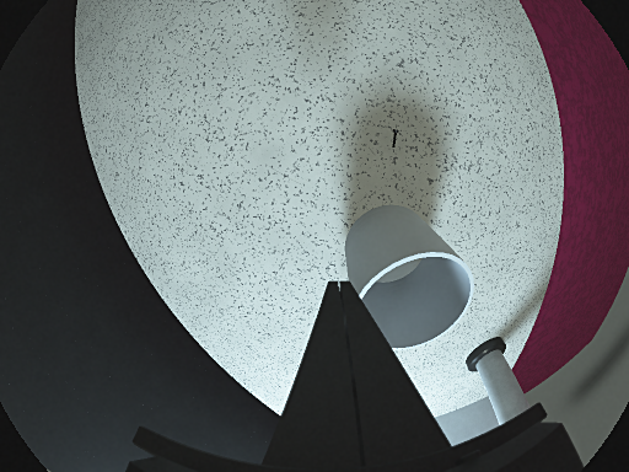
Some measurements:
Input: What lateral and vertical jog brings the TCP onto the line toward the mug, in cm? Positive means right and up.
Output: [8.8, -6.4]
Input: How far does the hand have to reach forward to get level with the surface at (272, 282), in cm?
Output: 12.2
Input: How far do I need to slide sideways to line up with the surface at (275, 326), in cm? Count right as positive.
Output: -6.7
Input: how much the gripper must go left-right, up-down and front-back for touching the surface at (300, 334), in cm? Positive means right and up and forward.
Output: [-3.4, -16.9, 12.7]
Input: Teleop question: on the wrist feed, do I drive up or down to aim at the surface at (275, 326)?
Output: down
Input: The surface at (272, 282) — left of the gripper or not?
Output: Yes.
